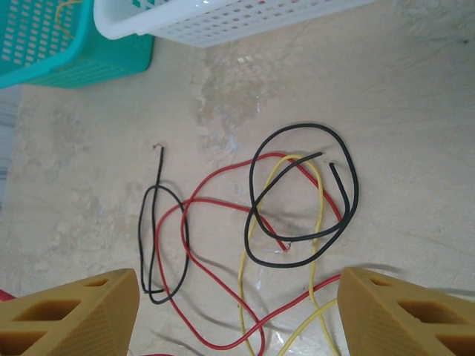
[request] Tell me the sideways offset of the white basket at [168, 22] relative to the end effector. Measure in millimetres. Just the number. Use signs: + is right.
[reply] -50
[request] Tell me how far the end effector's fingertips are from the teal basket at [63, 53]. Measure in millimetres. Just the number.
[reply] 294
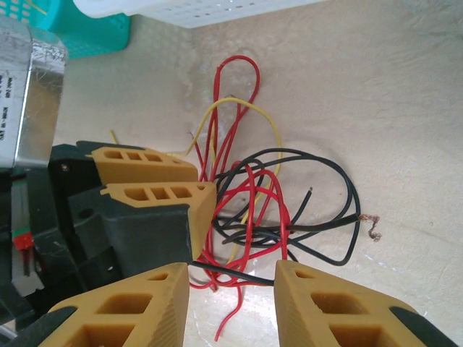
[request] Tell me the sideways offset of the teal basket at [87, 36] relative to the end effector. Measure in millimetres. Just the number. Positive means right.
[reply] -148
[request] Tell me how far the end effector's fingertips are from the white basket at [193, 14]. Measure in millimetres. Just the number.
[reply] 229
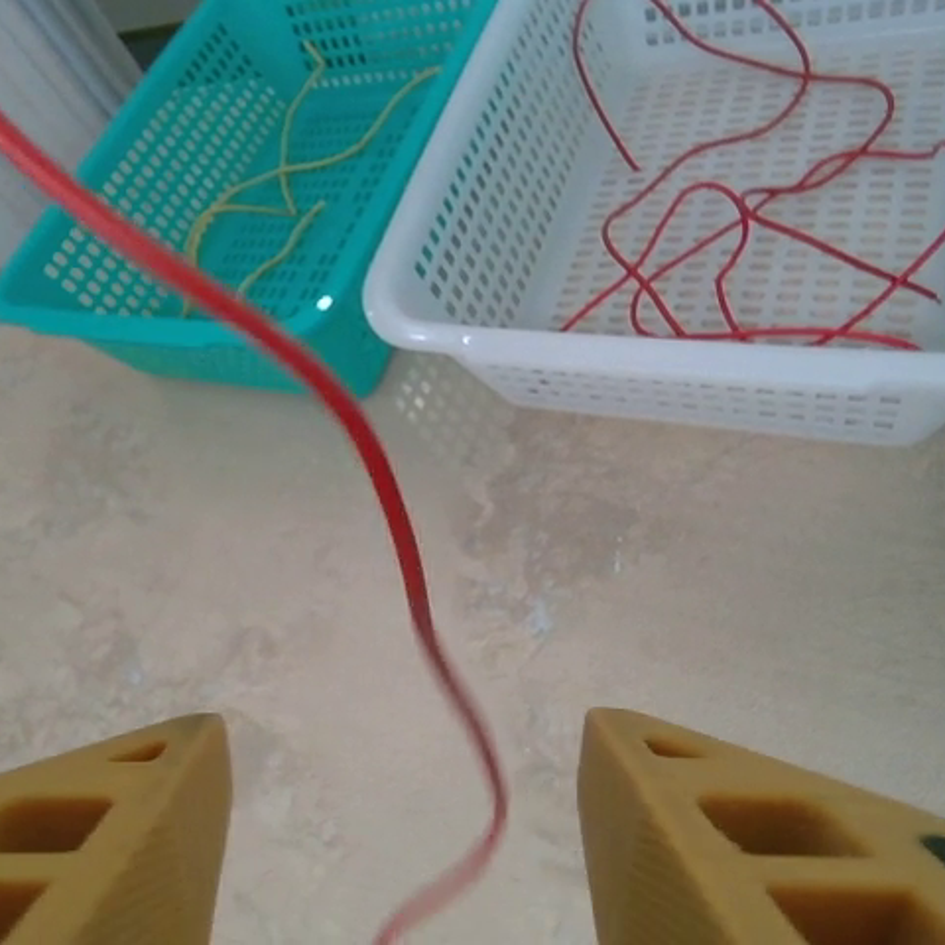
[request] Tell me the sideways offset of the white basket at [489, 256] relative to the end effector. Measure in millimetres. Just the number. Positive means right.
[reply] +42
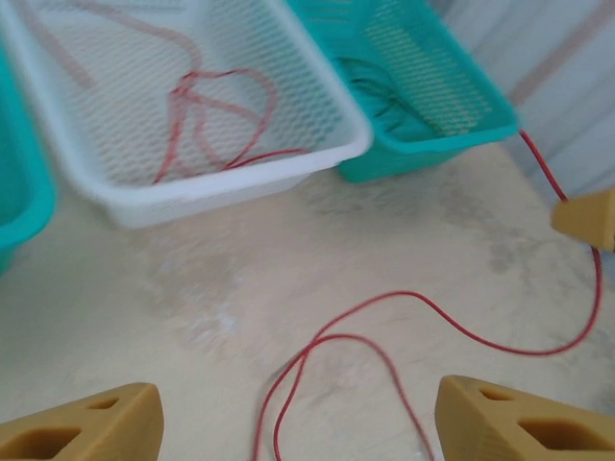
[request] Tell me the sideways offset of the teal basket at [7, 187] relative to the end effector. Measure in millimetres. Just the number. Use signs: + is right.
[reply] -197
